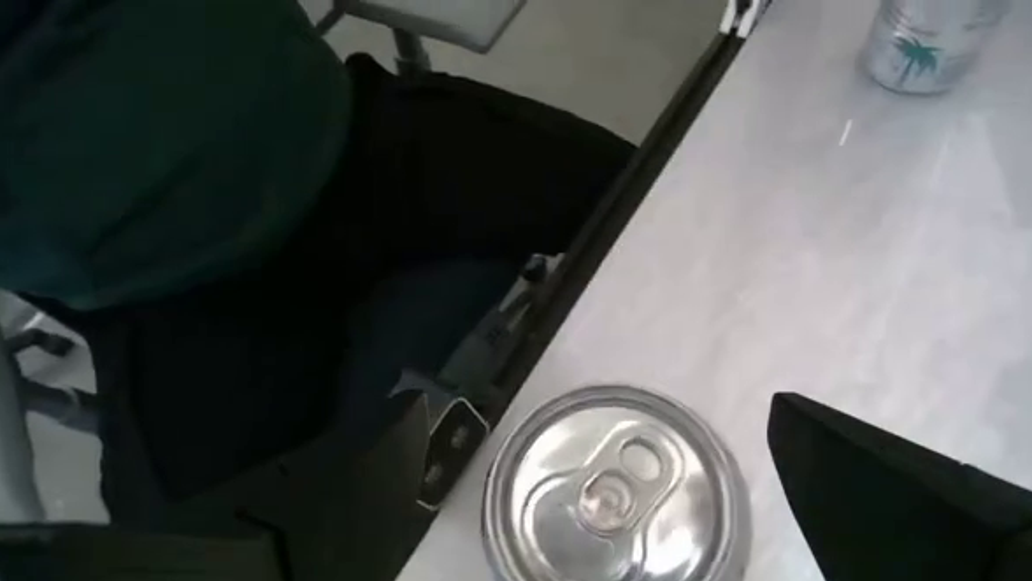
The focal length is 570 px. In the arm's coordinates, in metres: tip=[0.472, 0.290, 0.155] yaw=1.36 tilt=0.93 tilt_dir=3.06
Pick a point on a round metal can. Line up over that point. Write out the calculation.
Round metal can: at (618, 532)
Going straight down, the gripper lands at: (631, 544)
Offset right in the picture ~ -0.004 m
Offset up in the picture ~ 0.004 m
Picture right, in the arm's axes = (cos(yaw), sin(yaw)) = (cos(1.36), sin(1.36)) = (0.209, 0.978)
Picture up, in the arm's axes = (-sin(yaw), cos(yaw)) = (-0.978, 0.209)
Move = offset right * picture right + offset up * picture up = -0.004 * (0.209, 0.978) + 0.004 * (-0.978, 0.209) = (-0.005, -0.003) m
Goal = tip + move = (0.472, 0.290) + (-0.005, -0.003) = (0.467, 0.287) m
Distance to move = sqrt((-0.005)**2 + (-0.003)**2) = 0.006 m
Lined up before the move (within 0.02 m)? 0.006 < 0.02, so yes
